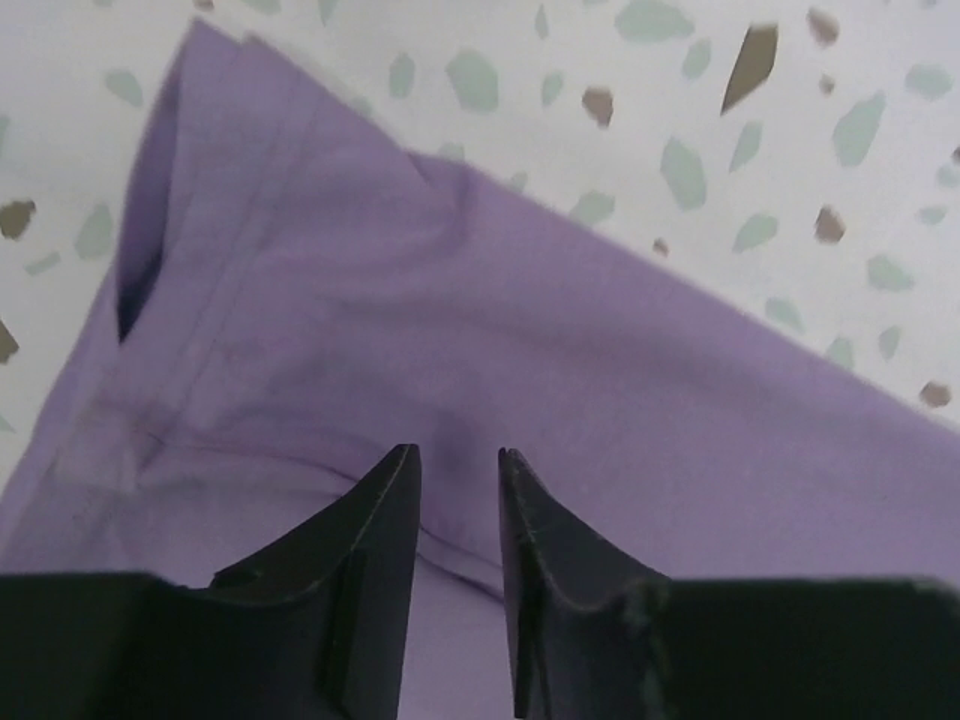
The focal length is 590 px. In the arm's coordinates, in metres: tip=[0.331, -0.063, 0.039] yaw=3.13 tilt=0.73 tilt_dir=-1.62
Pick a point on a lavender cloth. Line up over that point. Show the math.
Lavender cloth: at (321, 299)
Where the gripper would land: (457, 438)
Offset right in the picture: about -0.038 m
Offset up in the picture: about 0.041 m
Picture right, in the arm's axes = (cos(yaw), sin(yaw)) = (cos(3.13), sin(3.13)) = (-1.000, 0.012)
Picture up, in the arm's axes = (-sin(yaw), cos(yaw)) = (-0.012, -1.000)
Move = offset right * picture right + offset up * picture up = -0.038 * (-1.000, 0.012) + 0.041 * (-0.012, -1.000) = (0.038, -0.041) m
Goal = tip + move = (0.331, -0.063) + (0.038, -0.041) = (0.369, -0.104) m
Length of the move = sqrt(0.038^2 + (-0.041)^2) = 0.056 m
Already lined up (within 0.02 m)? 0.056 >= 0.02, so no
